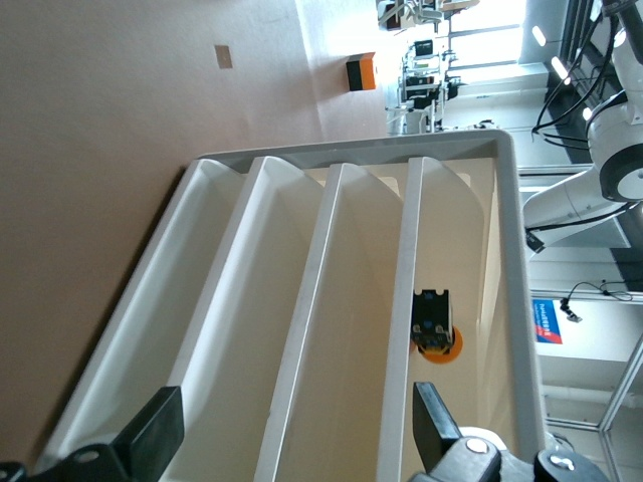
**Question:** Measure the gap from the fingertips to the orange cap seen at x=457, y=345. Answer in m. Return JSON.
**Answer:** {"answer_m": 0.198}

